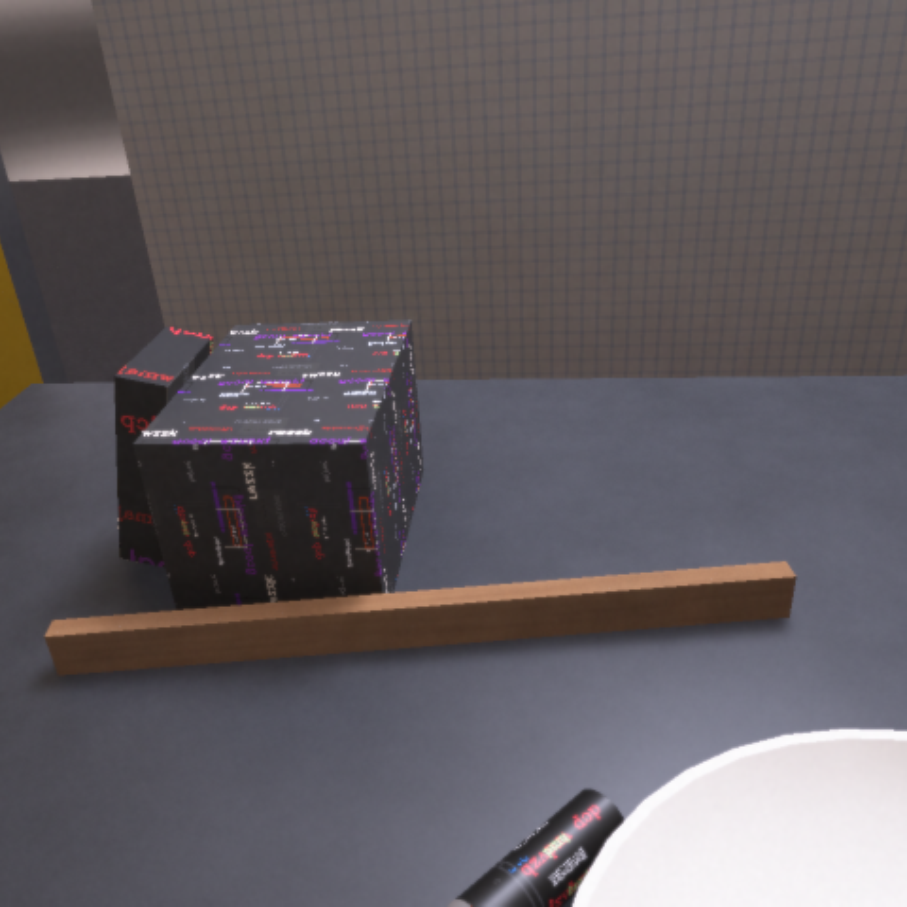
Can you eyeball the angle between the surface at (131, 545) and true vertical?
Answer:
0 degrees
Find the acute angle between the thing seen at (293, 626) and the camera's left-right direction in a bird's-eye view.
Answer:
4 degrees
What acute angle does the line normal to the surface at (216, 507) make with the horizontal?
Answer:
0 degrees
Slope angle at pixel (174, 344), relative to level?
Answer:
13 degrees
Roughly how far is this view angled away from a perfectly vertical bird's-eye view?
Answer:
61 degrees
